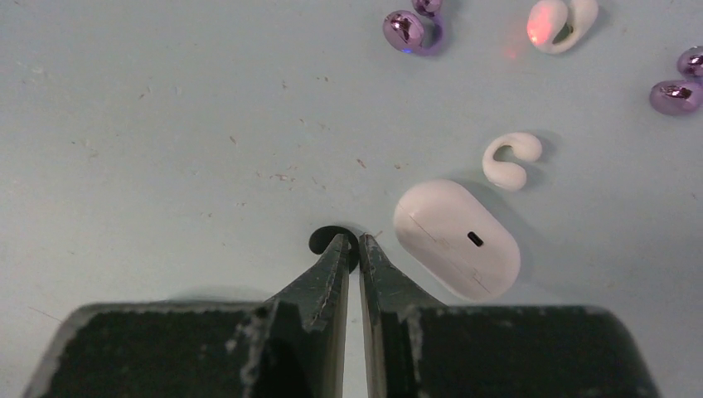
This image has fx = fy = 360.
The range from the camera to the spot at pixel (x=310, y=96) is 16.6cm.
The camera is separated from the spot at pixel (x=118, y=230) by 18.1cm.
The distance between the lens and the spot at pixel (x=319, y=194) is 17.6cm.
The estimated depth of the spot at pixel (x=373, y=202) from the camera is 17.7cm.
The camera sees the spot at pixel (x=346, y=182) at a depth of 17.5cm.
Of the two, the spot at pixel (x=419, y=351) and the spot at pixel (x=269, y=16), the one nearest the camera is the spot at pixel (x=419, y=351).
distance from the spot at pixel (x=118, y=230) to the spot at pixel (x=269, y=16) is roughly 13.0cm
